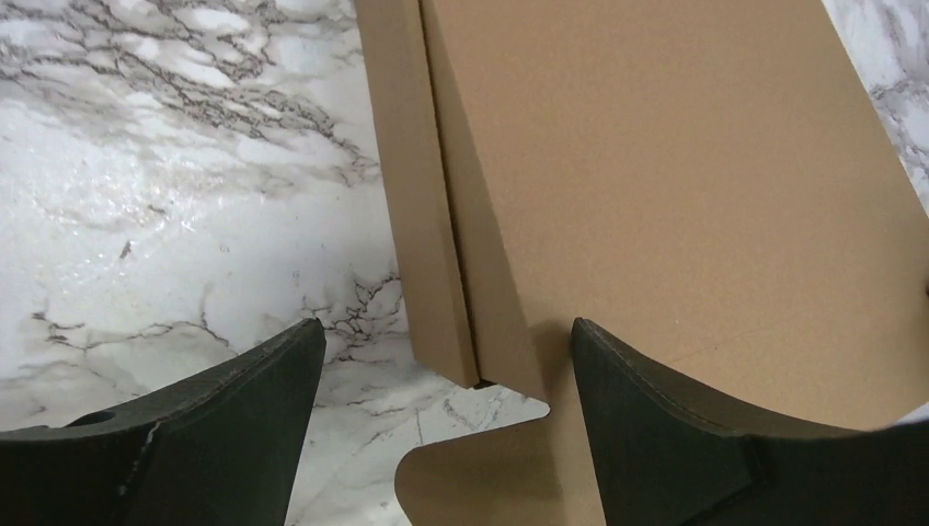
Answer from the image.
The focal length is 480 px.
Q1. Where is the box at x=646, y=183 left-right relative to the gripper fingers, and how far?
A1. right: 0.08 m

Q2. Quick check: fingertips to the box at x=646, y=183, along the approach axis, how far?
A2. 0.06 m

